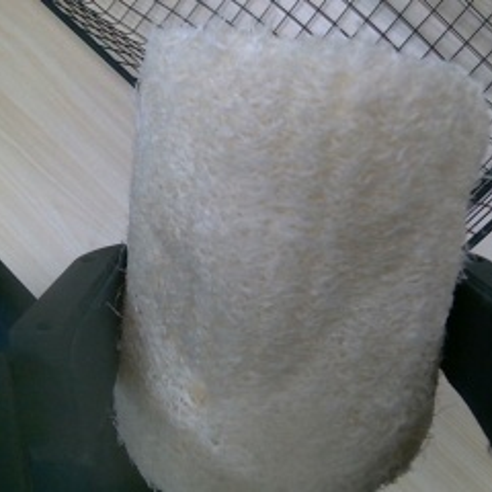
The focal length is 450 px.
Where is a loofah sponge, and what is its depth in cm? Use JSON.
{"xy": [312, 138], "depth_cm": 5.7}
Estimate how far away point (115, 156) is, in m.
0.313
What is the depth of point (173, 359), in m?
0.073
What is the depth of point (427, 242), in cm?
6.6
